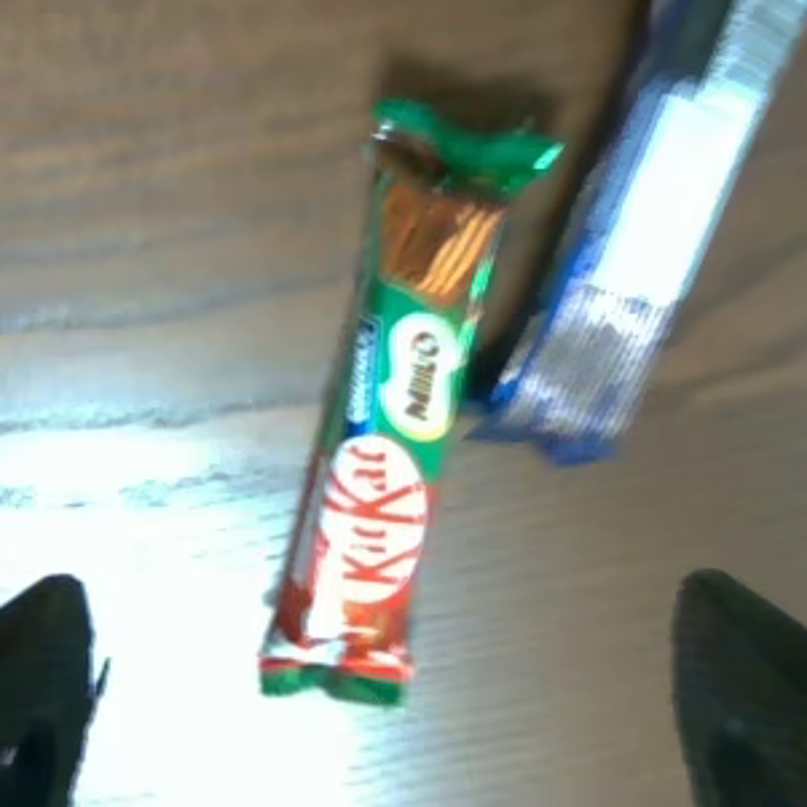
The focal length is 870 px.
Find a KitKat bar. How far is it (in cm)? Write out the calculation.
Position in the image: (395, 446)
Opposite edges: (330, 696), (468, 128)
Size in the image = √((468 − 330)² + (696 − 128)²) = 585 px
Actual size ≈ 13.8 cm
Depth = focal length × actual size / size in the image = 870 × 13.8 / 585 = 20.5 cm
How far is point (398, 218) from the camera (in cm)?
18.4
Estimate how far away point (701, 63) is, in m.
0.171
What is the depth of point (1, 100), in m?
0.183
